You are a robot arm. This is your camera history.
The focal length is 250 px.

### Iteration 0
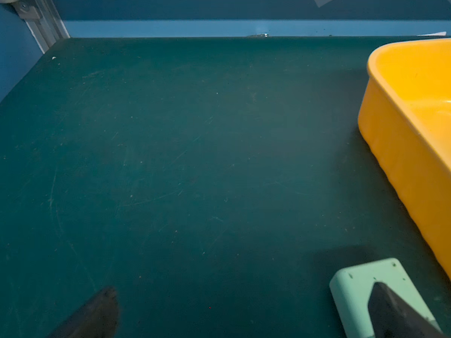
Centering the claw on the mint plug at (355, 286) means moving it 6 cm to the right and 5 cm down.

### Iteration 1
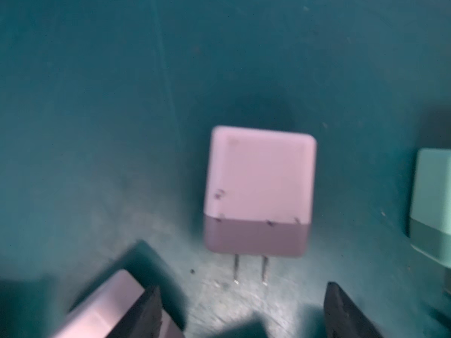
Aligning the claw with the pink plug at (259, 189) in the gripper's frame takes 1 cm to the right and 3 cm up.
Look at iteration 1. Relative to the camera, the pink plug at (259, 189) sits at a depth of 10 cm.
